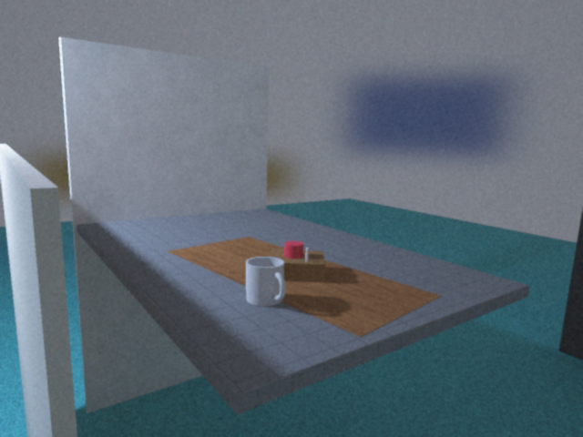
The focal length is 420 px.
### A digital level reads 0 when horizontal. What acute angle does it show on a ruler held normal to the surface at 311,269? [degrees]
around 0 deg

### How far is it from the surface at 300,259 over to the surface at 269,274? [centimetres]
around 17.8 cm

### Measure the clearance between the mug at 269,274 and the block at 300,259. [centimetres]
around 7.1 cm

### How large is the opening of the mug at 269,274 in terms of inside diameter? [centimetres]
around 6.6 cm

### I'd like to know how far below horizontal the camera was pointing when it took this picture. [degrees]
around 11 deg

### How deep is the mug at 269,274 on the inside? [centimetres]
around 7.2 cm

